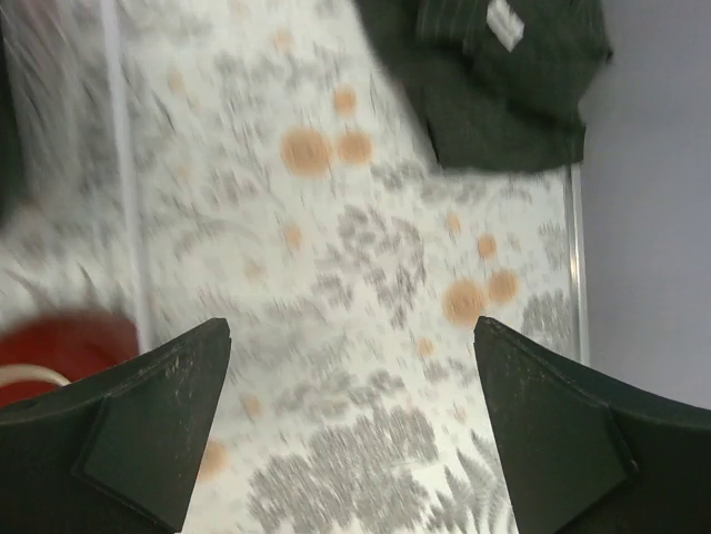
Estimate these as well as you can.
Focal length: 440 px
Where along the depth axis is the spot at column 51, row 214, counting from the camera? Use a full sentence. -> The distance between the lens and the spot at column 51, row 214 is 11.5 in.
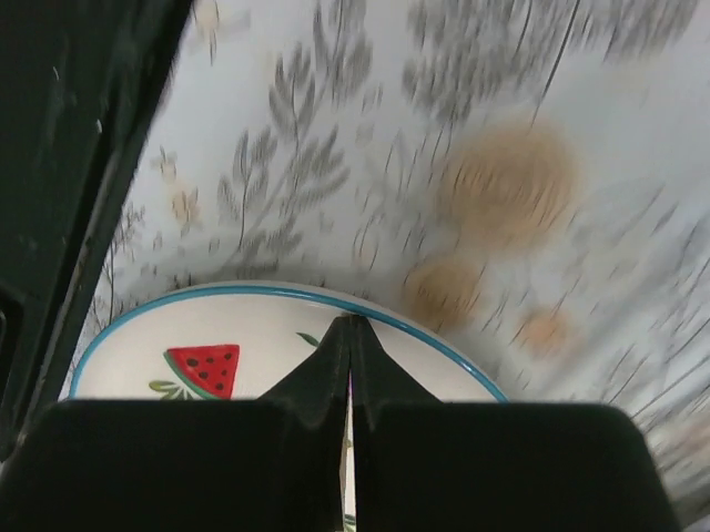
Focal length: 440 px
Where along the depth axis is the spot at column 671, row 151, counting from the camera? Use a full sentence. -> The distance between the lens and the spot at column 671, row 151 is 4.8 in.
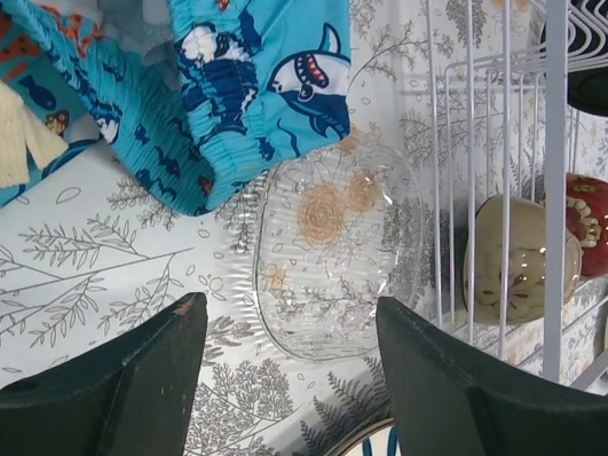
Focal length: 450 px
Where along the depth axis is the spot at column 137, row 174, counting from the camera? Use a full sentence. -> The distance between the lens and the spot at column 137, row 174 is 8.2 in.
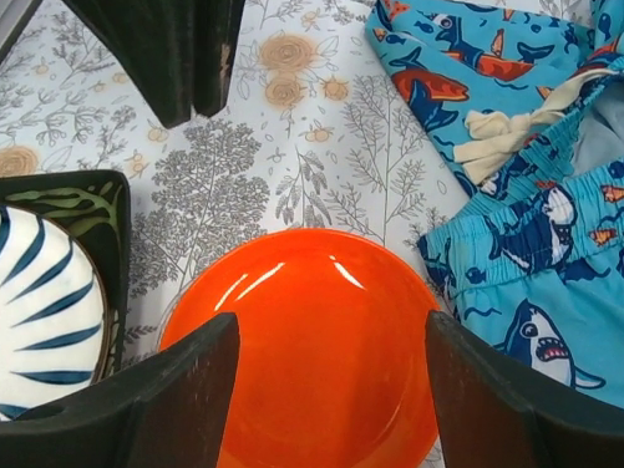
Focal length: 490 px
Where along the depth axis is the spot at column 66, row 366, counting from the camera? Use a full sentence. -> The distance between the lens and the spot at column 66, row 366 is 10.2 in.
